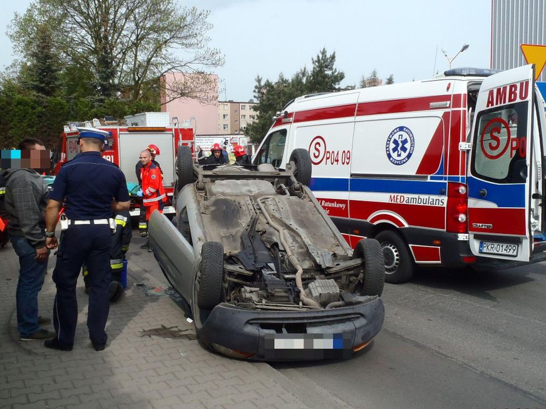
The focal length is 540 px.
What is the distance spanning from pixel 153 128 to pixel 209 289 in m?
10.2

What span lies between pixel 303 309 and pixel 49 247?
2326 millimetres

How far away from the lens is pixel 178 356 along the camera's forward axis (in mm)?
4825

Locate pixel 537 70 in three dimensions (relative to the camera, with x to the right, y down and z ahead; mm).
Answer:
(3566, -1810, 7179)

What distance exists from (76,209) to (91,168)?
37 cm

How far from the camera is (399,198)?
771 centimetres

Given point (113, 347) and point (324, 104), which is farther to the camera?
point (324, 104)

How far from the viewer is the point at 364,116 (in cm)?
825

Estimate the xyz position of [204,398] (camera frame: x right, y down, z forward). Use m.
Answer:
(-0.50, 1.43, 3.97)

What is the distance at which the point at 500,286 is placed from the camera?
25.4 feet

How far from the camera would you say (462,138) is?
6.93 meters

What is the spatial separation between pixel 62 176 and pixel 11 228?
87 cm

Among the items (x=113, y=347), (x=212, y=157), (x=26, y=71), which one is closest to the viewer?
(x=113, y=347)

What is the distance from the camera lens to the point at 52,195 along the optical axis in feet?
15.2

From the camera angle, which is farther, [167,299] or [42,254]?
[167,299]

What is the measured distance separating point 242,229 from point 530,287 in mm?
4478

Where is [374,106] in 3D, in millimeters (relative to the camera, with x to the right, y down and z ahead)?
(1528, -1478, 8096)

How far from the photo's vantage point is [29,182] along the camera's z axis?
16.1 ft

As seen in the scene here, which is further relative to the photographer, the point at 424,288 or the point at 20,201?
the point at 424,288

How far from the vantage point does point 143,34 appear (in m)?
32.6

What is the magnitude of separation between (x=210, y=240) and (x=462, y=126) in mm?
3613

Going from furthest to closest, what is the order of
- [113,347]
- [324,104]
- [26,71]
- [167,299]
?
1. [26,71]
2. [324,104]
3. [167,299]
4. [113,347]

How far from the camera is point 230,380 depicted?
434cm
